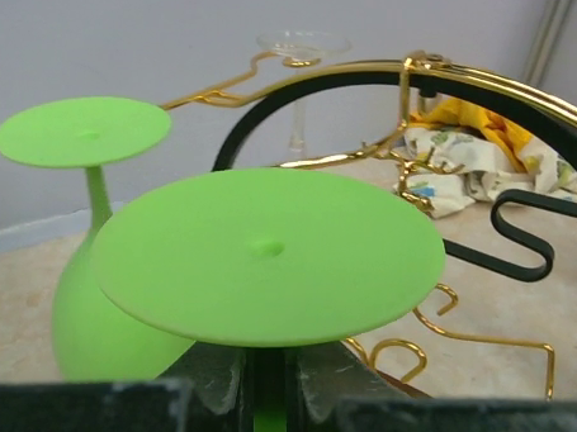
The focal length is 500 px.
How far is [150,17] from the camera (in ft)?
1.735

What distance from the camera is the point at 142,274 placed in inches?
3.74

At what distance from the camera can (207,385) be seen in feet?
0.246

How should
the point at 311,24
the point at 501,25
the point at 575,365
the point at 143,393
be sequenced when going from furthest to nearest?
the point at 501,25 → the point at 311,24 → the point at 575,365 → the point at 143,393

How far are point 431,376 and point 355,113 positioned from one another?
1.443 ft

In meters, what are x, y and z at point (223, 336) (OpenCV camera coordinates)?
(-0.011, 0.020, 0.081)

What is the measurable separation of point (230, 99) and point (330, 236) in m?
0.208

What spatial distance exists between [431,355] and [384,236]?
1.282ft

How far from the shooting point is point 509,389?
0.436m

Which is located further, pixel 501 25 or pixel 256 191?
pixel 501 25

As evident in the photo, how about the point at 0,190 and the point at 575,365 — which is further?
the point at 0,190

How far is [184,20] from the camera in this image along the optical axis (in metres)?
0.550

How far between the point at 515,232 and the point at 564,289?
375 millimetres

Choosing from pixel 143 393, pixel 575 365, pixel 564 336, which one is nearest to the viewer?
pixel 143 393

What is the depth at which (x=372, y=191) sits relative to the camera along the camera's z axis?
129 mm

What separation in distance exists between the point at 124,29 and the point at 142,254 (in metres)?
0.487

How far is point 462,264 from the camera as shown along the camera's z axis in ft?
1.885

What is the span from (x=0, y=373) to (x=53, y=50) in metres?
0.314

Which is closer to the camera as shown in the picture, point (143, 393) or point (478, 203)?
point (143, 393)

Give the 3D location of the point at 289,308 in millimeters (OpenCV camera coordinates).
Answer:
(0, 16, 88)

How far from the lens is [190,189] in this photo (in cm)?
12.9

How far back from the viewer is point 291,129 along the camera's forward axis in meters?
0.710

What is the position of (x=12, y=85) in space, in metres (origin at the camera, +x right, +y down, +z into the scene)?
(-0.278, -0.131, 0.489)
